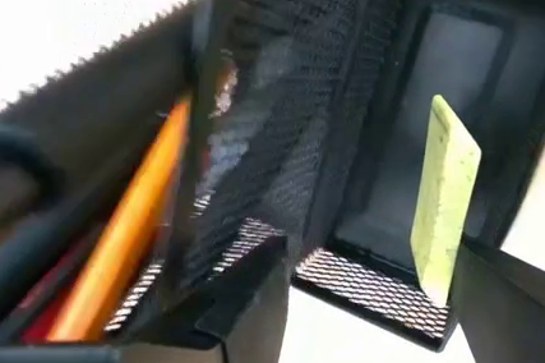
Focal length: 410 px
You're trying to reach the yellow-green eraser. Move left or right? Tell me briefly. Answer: Relative to my fingers, the yellow-green eraser is on my right.
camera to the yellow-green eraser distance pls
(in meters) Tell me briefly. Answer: From the viewpoint of this photo, the yellow-green eraser is 0.097 m away.
